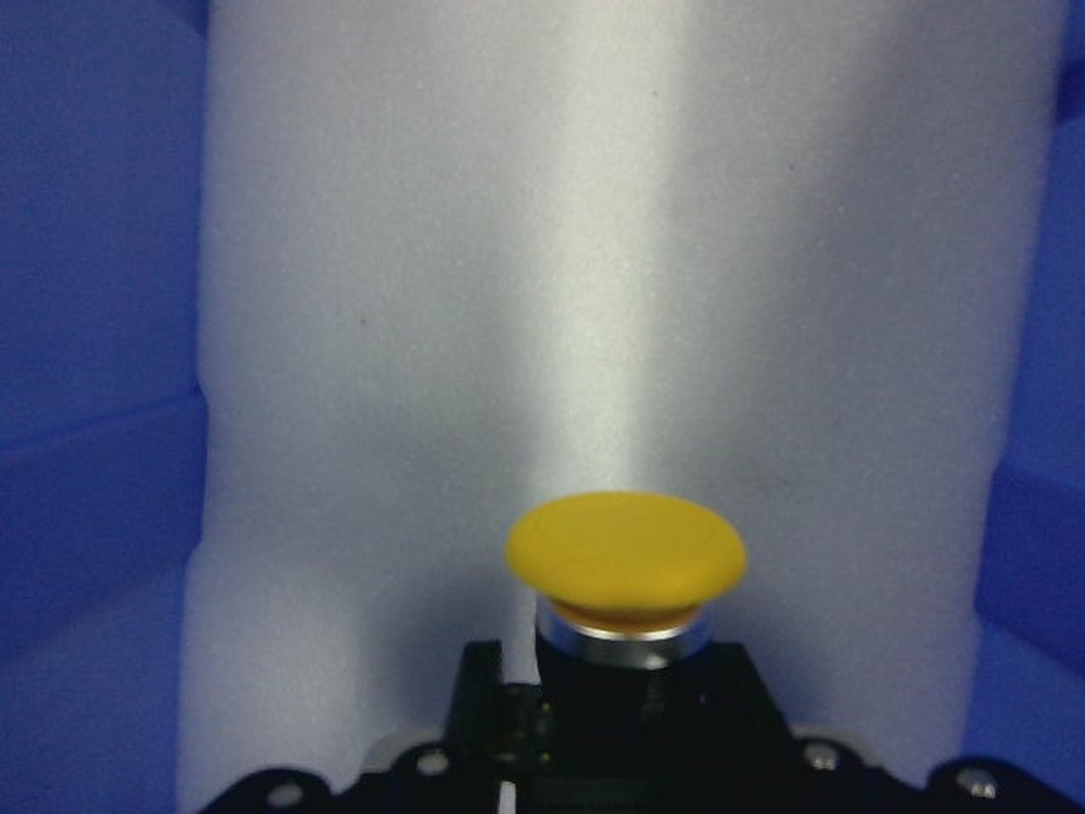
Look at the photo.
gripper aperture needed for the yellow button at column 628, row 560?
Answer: 4.4 centimetres
